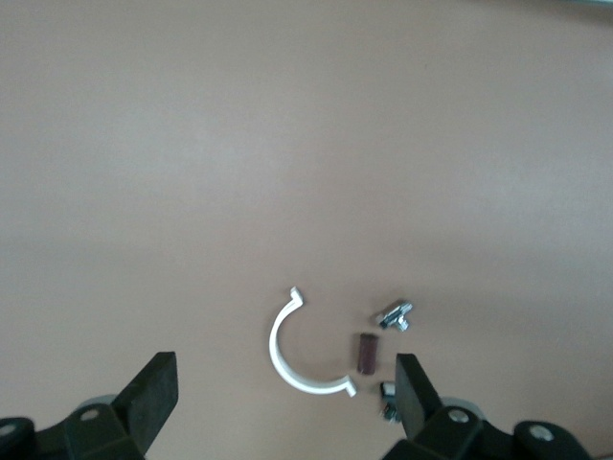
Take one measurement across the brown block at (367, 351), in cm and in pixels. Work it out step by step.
Actual span ≈ 6.7 cm
Edge pixels: (365, 375), (369, 334)
Span in pixels = sqrt((369 - 365)^2 + (375 - 334)^2) = 41 px
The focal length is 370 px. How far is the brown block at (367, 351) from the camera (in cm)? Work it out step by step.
Depth = focal length * actual span / span in pixels = 370 * 6.7 / 41 = 60.5 cm
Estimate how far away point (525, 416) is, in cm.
61.6
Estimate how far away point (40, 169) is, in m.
0.61
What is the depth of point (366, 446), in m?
0.63
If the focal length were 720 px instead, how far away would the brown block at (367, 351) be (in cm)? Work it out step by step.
Depth = focal length * actual span / span in pixels = 720 * 6.7 / 41 = 117.7 cm
